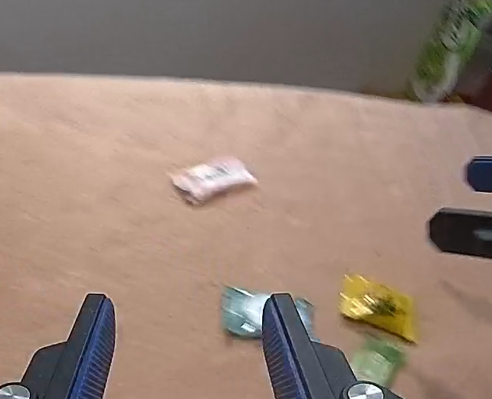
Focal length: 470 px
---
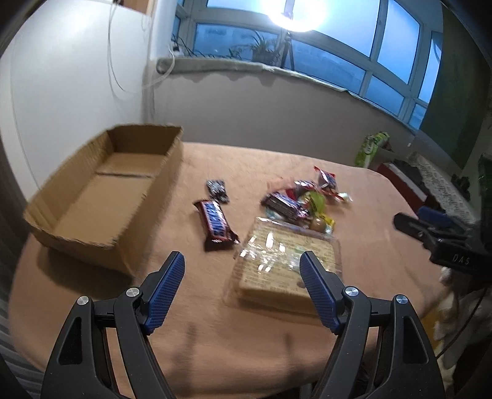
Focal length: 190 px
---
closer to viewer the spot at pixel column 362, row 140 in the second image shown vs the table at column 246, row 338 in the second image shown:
table at column 246, row 338 in the second image shown
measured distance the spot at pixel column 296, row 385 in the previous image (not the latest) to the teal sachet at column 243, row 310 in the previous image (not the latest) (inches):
5.6
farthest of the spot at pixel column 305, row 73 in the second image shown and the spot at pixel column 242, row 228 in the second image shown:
spot at pixel column 305, row 73 in the second image shown
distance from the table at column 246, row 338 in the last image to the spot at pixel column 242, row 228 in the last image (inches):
5.4
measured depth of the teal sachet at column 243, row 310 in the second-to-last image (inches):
8.8
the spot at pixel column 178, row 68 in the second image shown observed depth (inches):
22.6
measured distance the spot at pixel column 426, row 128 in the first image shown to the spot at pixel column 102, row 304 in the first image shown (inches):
15.3
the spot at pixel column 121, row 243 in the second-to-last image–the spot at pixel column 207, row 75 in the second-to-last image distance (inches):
26.1
